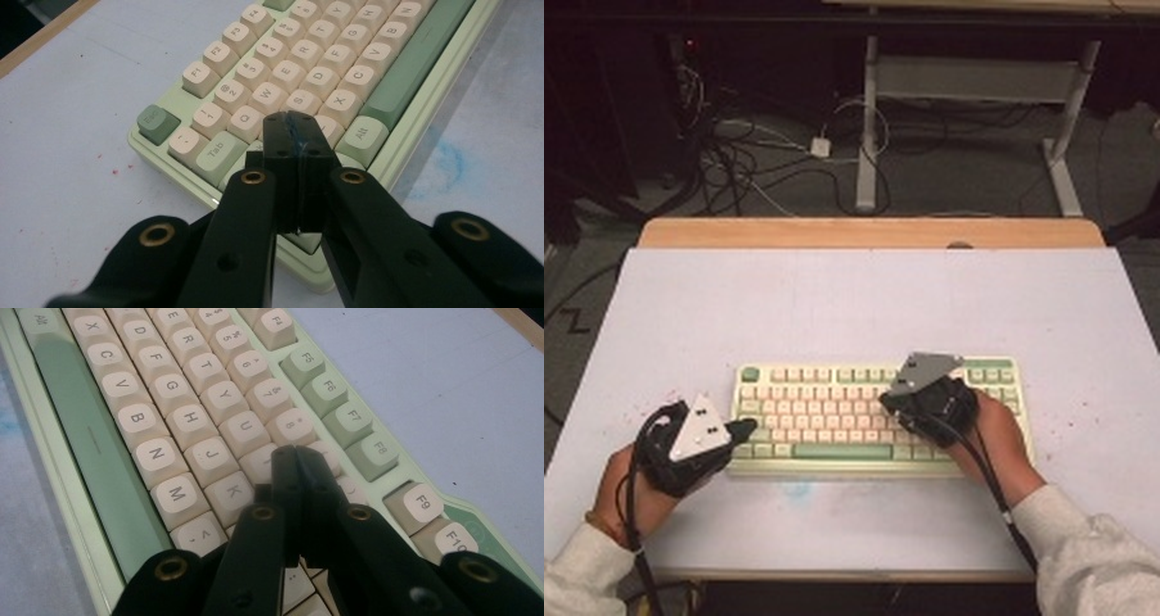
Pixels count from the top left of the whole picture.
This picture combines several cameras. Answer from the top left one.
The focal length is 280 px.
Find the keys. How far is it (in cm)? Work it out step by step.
Pixel: (302, 101)
Endpoints: (288, 98), (319, 104)
Apparent size = √((319 − 288)² + (104 − 98)²) = 32 px
True size ≈ 1.7 cm
Depth = focal length × true size ÷ apparent size = 280 × 1.7 ÷ 32 = 14.9 cm
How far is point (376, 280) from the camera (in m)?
0.055
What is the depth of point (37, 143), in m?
0.230
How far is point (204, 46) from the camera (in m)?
0.242
